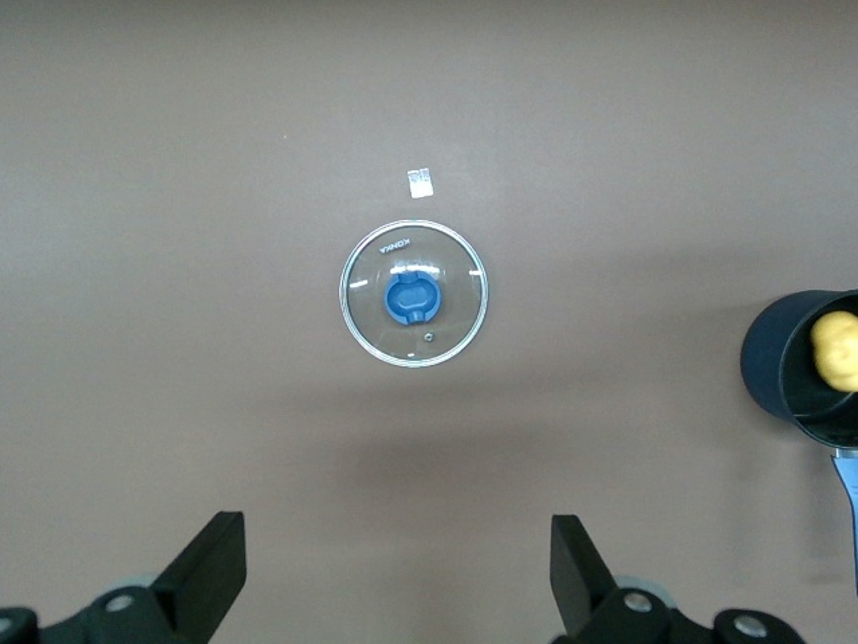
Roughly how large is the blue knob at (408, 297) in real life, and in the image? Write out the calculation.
Physical size: about 6.1 cm
Endpoints: (385, 297), (440, 297)
Size in the image = 440 - 385 = 55 px
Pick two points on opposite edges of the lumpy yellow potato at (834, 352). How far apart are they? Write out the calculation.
Physical size: about 8.5 cm
Endpoints: (834, 311), (834, 388)
Size in the image = 388 - 311 = 77 px
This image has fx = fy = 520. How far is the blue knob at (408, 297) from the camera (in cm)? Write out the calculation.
Distance from the camera = focal length * physical size / size in the image = 520 * 6.1 / 55 = 57.7 cm
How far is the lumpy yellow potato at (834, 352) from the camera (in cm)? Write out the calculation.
Distance from the camera = focal length * physical size / size in the image = 520 * 8.5 / 77 = 57.4 cm
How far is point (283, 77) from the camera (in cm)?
58.9
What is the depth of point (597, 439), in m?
0.631
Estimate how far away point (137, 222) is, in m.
0.611
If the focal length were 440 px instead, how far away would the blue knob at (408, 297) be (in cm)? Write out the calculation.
Distance from the camera = focal length * physical size / size in the image = 440 * 6.1 / 55 = 48.8 cm
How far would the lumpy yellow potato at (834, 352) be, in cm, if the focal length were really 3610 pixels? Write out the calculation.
Distance from the camera = focal length * physical size / size in the image = 3610 * 8.5 / 77 = 398.5 cm
